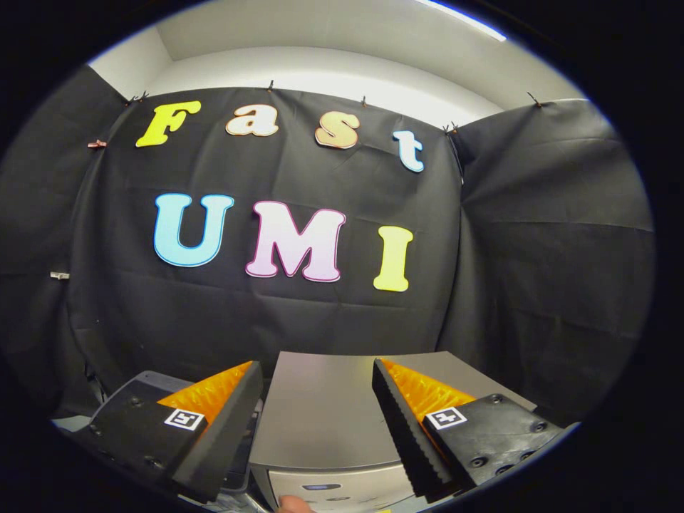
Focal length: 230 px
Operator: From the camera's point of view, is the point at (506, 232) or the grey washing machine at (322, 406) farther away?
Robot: The point at (506, 232) is further.
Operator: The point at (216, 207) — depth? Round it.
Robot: The depth is 76 centimeters.
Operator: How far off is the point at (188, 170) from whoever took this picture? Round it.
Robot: Around 73 centimeters.
